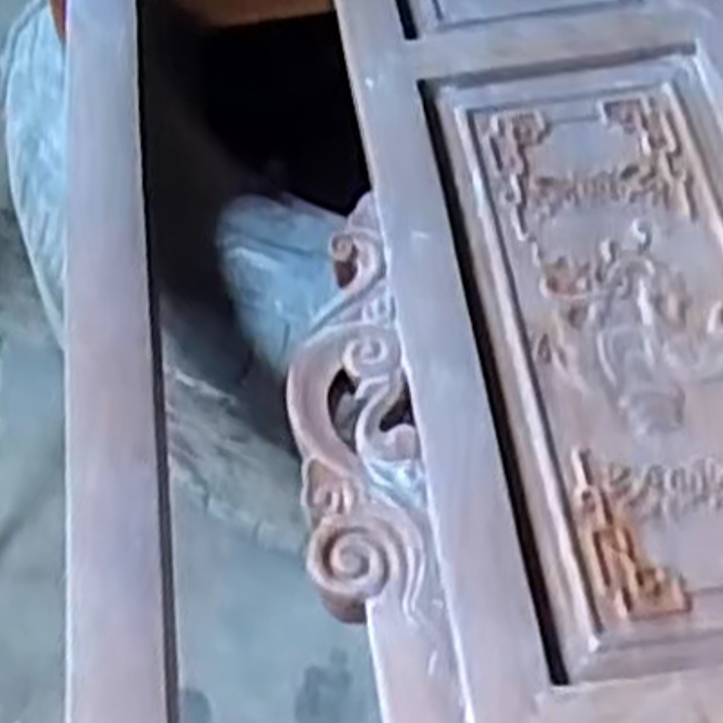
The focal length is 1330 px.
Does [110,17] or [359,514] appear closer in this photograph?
[359,514]

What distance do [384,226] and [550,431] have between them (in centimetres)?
10.2

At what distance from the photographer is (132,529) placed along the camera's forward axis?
46.0cm

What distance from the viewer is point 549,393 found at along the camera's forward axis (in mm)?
487

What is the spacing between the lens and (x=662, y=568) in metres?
0.447

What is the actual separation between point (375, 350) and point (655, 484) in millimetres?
109

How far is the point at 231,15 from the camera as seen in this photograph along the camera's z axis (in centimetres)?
65.2

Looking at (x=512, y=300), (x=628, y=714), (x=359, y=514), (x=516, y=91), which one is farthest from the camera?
(x=516, y=91)

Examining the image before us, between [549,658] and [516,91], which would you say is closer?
[549,658]

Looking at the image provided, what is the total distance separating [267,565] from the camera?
2.169 ft

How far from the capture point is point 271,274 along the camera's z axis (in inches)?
21.79

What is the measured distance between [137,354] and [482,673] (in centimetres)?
17.1

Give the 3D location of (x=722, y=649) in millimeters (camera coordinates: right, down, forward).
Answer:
(112, 90, 430)

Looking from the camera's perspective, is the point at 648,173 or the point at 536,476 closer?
the point at 536,476

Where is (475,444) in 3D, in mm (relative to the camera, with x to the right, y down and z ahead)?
(40, 29, 473)

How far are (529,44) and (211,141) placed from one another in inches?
6.12

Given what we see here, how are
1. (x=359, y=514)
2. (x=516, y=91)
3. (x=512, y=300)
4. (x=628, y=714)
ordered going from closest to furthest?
(x=628, y=714) < (x=359, y=514) < (x=512, y=300) < (x=516, y=91)

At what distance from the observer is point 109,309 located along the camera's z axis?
1.675 ft

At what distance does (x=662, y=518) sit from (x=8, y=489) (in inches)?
15.21

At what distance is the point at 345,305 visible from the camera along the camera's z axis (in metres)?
0.502

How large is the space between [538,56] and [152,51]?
0.610 feet

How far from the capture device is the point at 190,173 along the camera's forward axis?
0.594 m

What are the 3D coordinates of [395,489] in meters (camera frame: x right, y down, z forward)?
(0.012, 0.044, 0.464)
